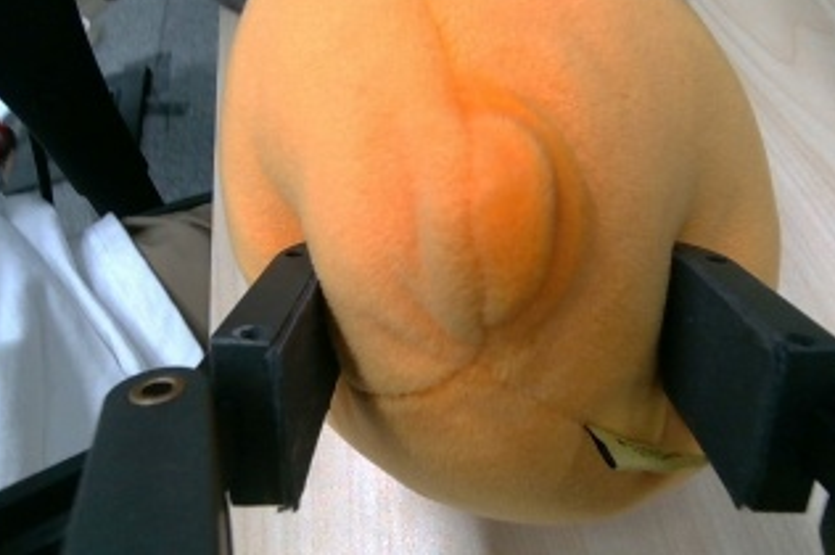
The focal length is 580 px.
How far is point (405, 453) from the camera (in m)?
0.09
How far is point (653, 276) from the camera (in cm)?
8.6
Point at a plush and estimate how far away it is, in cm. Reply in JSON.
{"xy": [490, 133], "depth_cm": 7.2}
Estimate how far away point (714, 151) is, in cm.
9.5
